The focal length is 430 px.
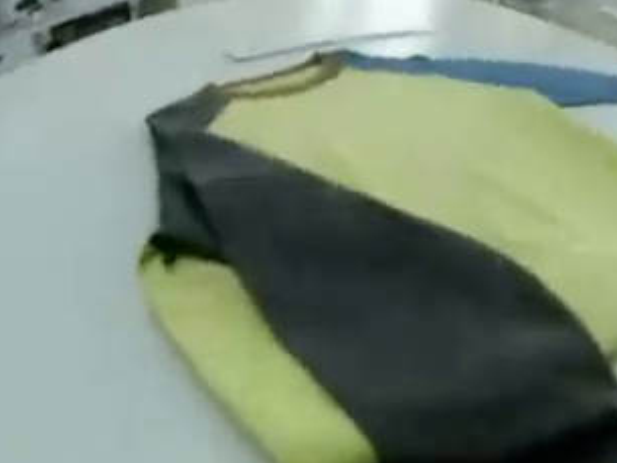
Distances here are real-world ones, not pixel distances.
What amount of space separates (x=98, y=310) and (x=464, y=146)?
0.235 m

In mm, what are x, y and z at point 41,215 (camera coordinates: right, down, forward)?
(-180, -19, 249)

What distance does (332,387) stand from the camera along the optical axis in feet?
0.415

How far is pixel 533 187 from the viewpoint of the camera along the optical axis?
230mm

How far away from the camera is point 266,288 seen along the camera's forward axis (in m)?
0.174

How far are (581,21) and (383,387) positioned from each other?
17.464 feet

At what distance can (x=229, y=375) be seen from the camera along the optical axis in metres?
0.140

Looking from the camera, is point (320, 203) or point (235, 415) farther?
point (320, 203)

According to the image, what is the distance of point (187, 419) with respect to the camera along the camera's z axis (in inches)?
5.32

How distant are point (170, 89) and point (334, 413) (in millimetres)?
373

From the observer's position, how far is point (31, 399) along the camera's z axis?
14.4 cm

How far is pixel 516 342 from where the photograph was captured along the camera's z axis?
13.4cm

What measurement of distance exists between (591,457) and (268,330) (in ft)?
0.414

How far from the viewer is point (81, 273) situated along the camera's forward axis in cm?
19.9

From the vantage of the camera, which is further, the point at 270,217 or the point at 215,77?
the point at 215,77

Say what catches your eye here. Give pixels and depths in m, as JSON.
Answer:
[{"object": "dark grey sleeve", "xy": [431, 352], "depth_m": 0.134}, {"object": "garment", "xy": [421, 251], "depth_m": 0.182}, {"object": "blue sleeve", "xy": [512, 77], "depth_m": 0.401}]

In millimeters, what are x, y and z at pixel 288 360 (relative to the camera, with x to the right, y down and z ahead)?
(-8, 44, 143)

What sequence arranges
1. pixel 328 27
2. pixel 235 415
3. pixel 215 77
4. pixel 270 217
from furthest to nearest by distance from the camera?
pixel 328 27
pixel 215 77
pixel 270 217
pixel 235 415
